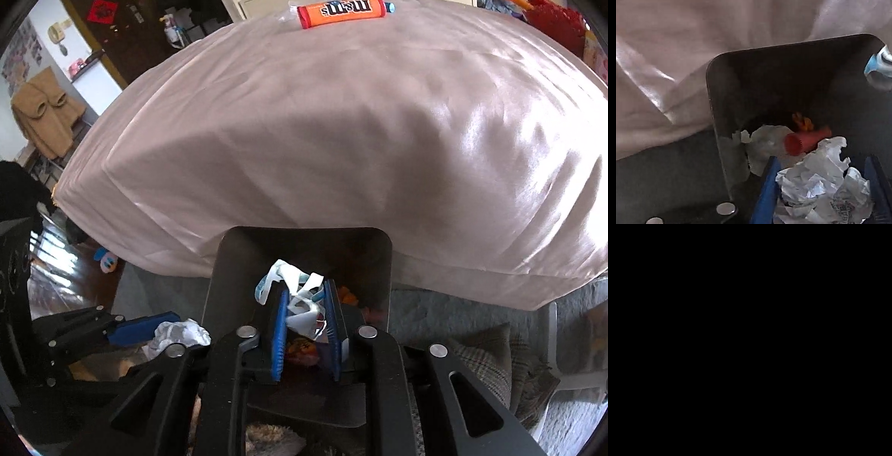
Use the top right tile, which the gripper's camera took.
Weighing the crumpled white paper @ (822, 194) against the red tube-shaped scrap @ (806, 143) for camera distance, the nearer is the crumpled white paper.
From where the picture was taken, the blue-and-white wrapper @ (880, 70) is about 14.0 cm away.
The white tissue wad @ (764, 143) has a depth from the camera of 39.9 cm.
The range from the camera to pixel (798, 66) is 28.5 cm.
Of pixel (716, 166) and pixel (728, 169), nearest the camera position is pixel (728, 169).
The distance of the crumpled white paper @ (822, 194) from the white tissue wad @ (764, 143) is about 29.9 cm.
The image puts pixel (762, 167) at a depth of 39.4 cm.
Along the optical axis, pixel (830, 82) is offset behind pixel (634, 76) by 15.1 cm.
